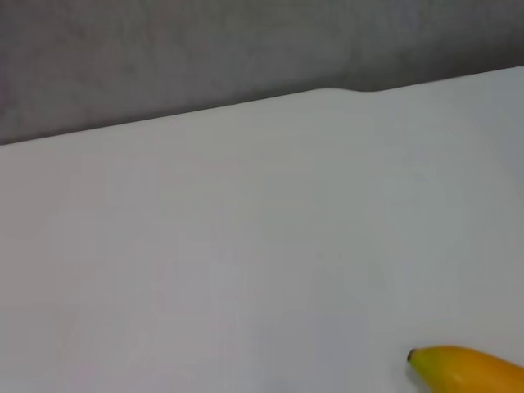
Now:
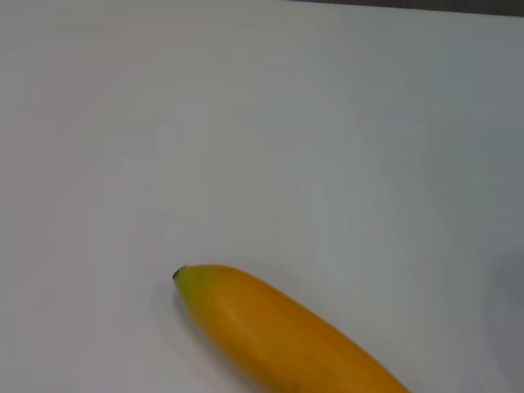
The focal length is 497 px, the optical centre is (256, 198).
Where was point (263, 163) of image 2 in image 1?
[437, 247]
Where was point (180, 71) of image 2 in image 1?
[342, 177]
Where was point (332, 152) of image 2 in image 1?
[495, 226]
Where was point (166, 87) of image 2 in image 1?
[335, 193]
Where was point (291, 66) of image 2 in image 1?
[433, 152]
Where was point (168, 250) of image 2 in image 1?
[384, 337]
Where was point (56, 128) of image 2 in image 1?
[265, 246]
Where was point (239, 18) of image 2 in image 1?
[376, 118]
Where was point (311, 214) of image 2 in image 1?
[494, 287]
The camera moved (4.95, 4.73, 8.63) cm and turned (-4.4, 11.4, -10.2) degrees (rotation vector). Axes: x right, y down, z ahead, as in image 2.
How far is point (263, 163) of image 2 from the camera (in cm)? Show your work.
Same point in image 1: (437, 247)
Lens distortion: small
Corrected for the turn = (437, 247) rotated by (4.4, -11.4, 10.2) degrees = (324, 228)
Shift in y = 228 − 163 = 65 px
Pixels from centre = 228 − 198 = 30 px
Depth = (focal length × move down − pixels from centre × move ahead) ÷ shift = (497 × 4.73 − 30 × 8.63) ÷ 65 = (2350.81 − 258.9) ÷ 65 = 2091.91 ÷ 65 = 32.2 cm
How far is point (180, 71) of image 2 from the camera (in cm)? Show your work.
Same point in image 1: (342, 177)
Lens distortion: small
Corrected for the turn = (342, 177) rotated by (4.4, -11.4, 10.2) degrees = (249, 146)
Shift in y = 146 − 71 = 75 px
Pixels from centre = 146 − 198 = -52 px
Depth = (focal length × move down − pixels from centre × move ahead) ÷ shift = (497 × 4.73 − (-52) × 8.63) ÷ 75 = (2350.81 − (-448.76)) ÷ 75 = 2799.57 ÷ 75 = 37.3 cm
